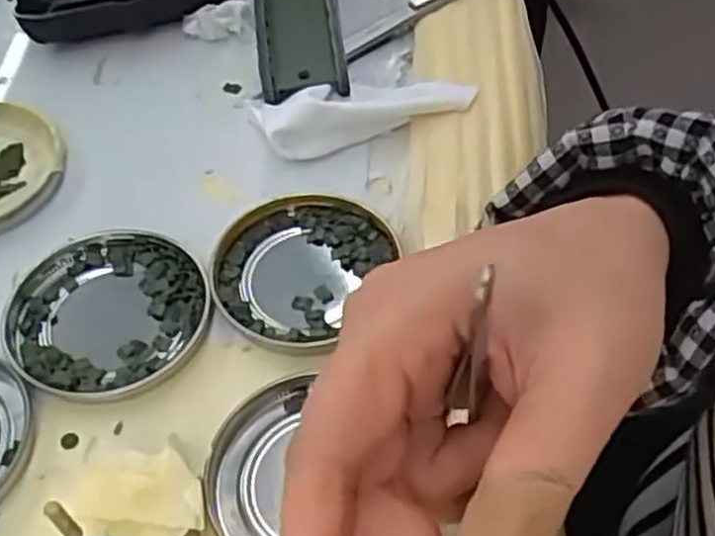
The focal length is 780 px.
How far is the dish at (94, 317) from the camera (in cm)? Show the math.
Endpoints: (5, 313), (211, 313)
Real span ≈ 8.4 cm
Span in the image = 211 - 5 = 206 px
Depth = focal length * real span / span in the image = 780 * 8.4 / 206 = 31.8 cm
